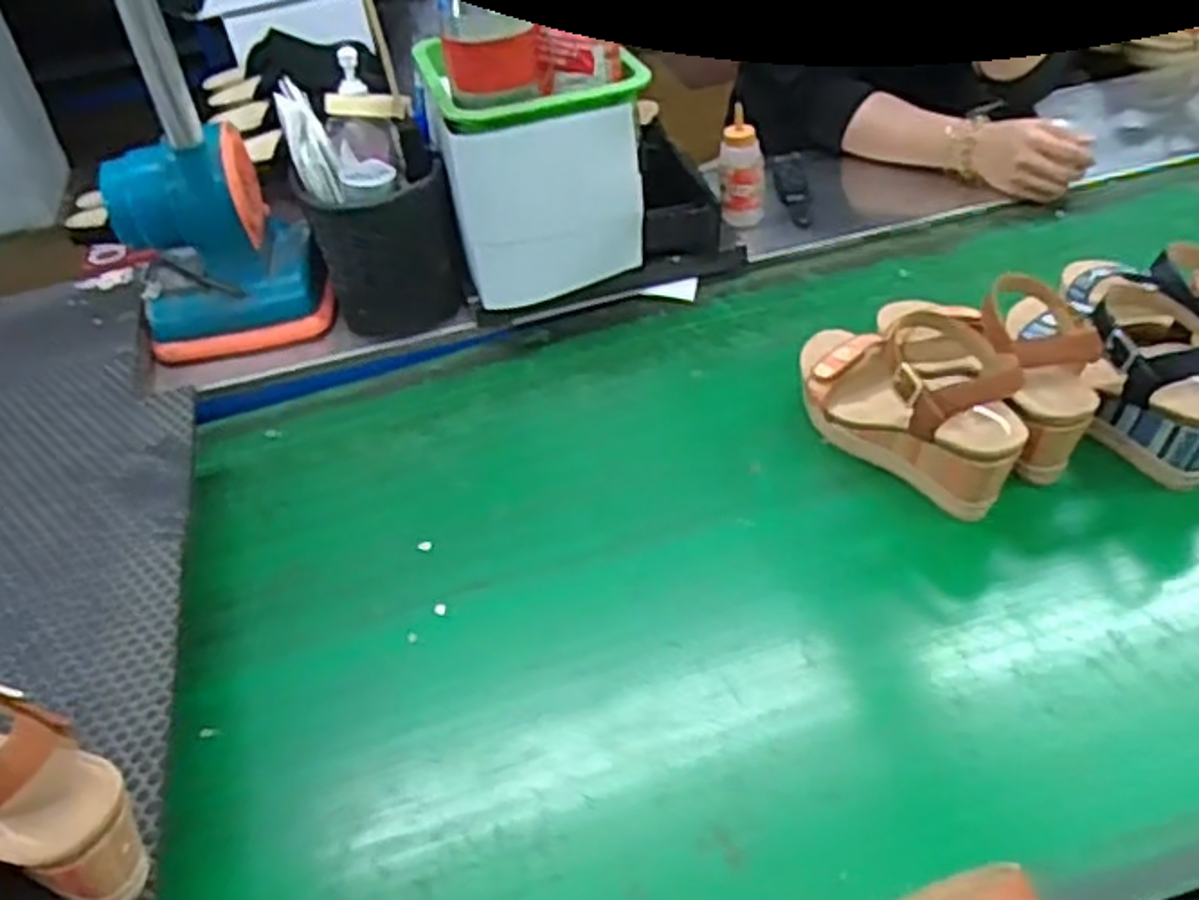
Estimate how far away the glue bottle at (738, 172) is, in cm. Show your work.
Edges: (740, 102), (739, 228)
Real span ≈ 14.4 cm
Span in pixels = √((740 − 739)² + (228 − 102)²) = 126 px
Focal length ≈ 1040 px
Depth = focal length × real span / span in pixels = 1040 × 14.4 / 126 = 118.9 cm
